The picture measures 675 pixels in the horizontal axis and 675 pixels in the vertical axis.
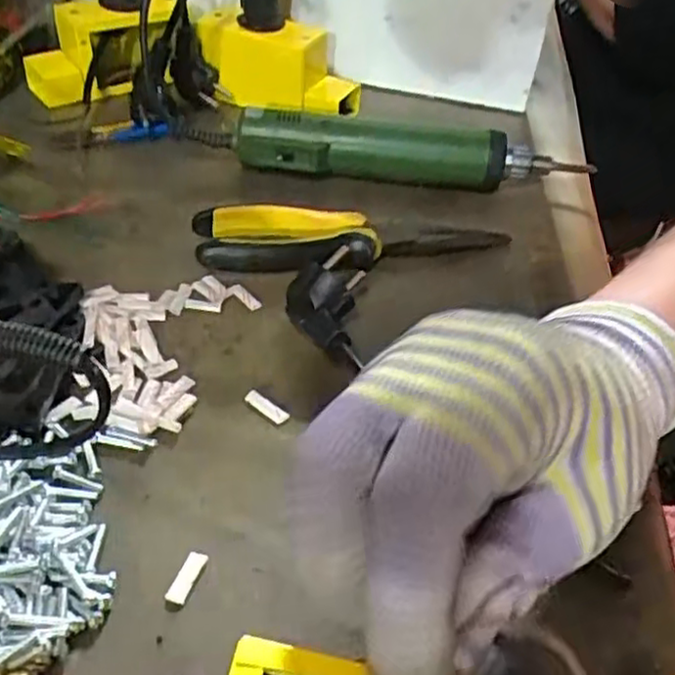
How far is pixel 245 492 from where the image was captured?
29.6 cm

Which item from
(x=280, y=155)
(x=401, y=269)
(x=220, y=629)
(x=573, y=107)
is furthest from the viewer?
(x=573, y=107)

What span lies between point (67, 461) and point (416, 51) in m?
0.483

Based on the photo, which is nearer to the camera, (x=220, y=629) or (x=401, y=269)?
(x=220, y=629)

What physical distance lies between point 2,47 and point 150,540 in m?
0.413

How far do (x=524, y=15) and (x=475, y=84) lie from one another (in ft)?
0.231

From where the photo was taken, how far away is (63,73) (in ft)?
1.770

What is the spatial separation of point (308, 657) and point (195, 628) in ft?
0.222

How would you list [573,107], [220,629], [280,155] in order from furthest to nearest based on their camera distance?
1. [573,107]
2. [280,155]
3. [220,629]

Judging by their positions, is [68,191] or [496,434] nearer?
[496,434]

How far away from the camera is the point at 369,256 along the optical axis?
424 millimetres

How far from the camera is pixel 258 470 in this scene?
1.003ft

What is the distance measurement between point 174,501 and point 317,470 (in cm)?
14.2

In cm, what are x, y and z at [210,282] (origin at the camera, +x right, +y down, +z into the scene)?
(-7.1, -3.1, 39.6)

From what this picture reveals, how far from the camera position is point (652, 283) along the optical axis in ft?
0.923

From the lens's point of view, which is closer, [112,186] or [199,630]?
[199,630]

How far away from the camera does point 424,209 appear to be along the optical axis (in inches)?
19.20

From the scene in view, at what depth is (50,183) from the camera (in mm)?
462

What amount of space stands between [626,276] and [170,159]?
32.4cm

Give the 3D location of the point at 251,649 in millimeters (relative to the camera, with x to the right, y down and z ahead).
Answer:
(-25, 90, 205)

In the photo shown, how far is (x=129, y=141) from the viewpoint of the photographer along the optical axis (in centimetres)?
51.1

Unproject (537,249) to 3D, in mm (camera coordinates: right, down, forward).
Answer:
(129, -56, 456)

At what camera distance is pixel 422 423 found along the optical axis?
0.526 ft
